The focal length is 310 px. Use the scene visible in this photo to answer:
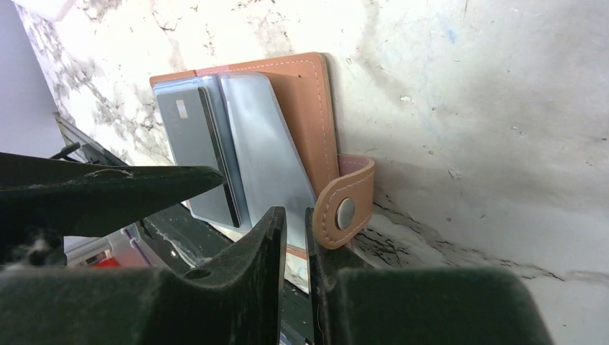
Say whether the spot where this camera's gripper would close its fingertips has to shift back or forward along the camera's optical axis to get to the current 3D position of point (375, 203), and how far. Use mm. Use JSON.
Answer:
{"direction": "back", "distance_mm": 23}

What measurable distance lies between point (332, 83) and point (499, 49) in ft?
0.185

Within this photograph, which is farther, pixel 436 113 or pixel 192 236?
pixel 192 236

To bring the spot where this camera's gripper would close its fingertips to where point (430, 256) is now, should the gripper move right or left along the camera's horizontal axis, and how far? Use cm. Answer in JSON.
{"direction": "right", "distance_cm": 5.2}

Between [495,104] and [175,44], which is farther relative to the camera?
[175,44]

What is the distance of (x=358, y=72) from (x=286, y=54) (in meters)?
0.036

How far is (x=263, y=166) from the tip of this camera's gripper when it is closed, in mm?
30

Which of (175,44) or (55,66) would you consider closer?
(175,44)

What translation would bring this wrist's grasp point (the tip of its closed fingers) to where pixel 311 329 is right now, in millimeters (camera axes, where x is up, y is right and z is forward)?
(-83, 8, 56)

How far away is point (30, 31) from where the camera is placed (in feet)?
1.578

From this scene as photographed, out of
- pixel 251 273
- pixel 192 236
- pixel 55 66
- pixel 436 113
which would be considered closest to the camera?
pixel 251 273

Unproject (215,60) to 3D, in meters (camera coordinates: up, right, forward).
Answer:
(0.061, -0.049, 0.167)

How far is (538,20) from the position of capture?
0.072 m

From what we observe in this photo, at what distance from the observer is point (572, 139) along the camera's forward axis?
7.5 centimetres

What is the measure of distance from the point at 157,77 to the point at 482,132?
21.6cm

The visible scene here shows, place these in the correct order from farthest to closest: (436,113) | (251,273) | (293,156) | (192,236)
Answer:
(192,236) → (293,156) → (436,113) → (251,273)

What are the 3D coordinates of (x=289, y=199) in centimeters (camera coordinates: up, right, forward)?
(-1.2, -0.9, 15.5)

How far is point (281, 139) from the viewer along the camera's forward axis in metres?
0.141

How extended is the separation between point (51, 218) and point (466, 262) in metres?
0.152

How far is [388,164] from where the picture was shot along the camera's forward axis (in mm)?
115

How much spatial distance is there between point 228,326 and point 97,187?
0.083 m

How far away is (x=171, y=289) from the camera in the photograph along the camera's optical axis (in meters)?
0.036

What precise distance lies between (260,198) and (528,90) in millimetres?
129

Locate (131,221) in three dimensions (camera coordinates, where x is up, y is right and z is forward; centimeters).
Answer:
(-2.1, -7.9, 13.9)

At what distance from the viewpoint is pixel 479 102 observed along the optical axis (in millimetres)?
86

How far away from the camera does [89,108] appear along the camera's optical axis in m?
0.401

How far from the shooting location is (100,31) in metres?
0.271
